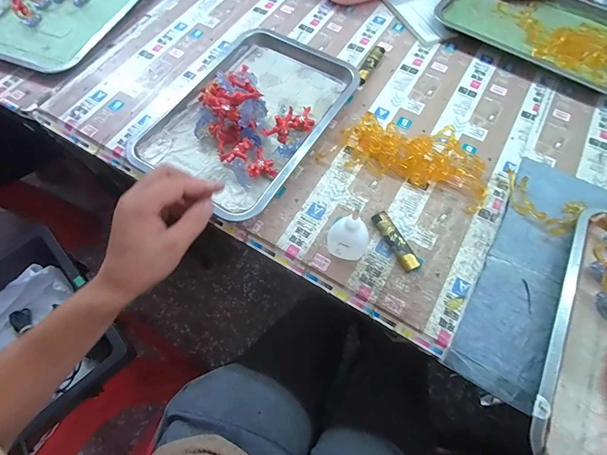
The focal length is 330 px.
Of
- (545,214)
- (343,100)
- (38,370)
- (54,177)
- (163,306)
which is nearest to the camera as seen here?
(38,370)

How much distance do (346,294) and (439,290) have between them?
0.10 metres

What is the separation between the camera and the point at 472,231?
15.58 inches

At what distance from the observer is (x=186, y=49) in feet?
1.74

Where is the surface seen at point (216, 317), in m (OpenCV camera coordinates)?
(-0.280, 0.290, 1.046)

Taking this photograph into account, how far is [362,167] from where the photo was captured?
43.5 cm

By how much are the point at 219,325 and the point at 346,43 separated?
86.1 cm

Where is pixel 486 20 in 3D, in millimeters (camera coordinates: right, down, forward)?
(304, -344, 543)

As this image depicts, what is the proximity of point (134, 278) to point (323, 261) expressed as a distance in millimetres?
198

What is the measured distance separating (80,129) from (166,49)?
188 mm

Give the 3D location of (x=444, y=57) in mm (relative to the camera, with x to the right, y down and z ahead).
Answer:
(226, -272, 521)

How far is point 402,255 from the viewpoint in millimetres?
373

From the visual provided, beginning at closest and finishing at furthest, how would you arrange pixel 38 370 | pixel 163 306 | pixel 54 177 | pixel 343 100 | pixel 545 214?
1. pixel 38 370
2. pixel 545 214
3. pixel 343 100
4. pixel 163 306
5. pixel 54 177

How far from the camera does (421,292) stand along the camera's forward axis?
1.201ft

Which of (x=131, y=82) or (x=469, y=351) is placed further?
(x=131, y=82)

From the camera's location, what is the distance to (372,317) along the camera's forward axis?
1.198 ft

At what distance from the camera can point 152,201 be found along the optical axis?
0.28m

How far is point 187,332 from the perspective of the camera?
102.7cm

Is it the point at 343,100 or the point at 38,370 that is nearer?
the point at 38,370

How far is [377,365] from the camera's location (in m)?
0.53

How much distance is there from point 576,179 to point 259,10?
55.4cm

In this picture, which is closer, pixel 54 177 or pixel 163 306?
pixel 163 306

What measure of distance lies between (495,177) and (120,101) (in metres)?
0.54
